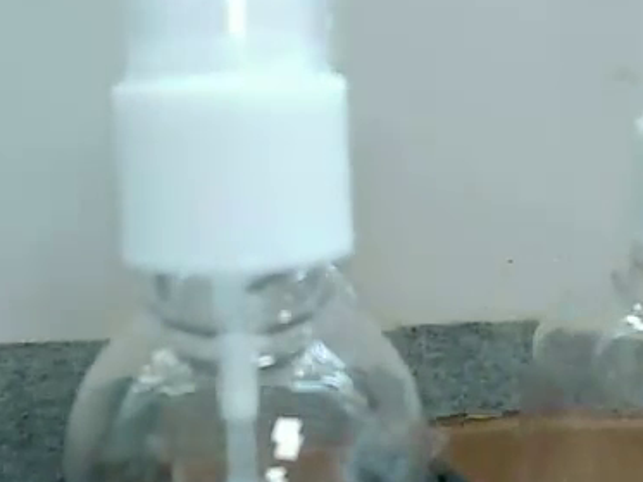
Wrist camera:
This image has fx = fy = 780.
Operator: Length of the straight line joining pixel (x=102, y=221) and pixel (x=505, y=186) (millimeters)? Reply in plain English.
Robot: As the crow flies, pixel (x=102, y=221) to pixel (x=505, y=186) is 133mm.
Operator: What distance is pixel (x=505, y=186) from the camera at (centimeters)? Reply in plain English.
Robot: Measured from the camera, pixel (x=505, y=186) is 25.6cm away.
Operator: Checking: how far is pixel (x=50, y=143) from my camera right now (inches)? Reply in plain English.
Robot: The camera is separated from pixel (x=50, y=143) by 9.6in.
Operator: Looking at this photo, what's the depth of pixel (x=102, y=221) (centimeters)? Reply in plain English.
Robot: The camera is separated from pixel (x=102, y=221) by 25.9cm.
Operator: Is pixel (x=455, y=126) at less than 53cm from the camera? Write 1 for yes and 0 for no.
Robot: 1
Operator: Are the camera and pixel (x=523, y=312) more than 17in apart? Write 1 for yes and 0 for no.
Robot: 0
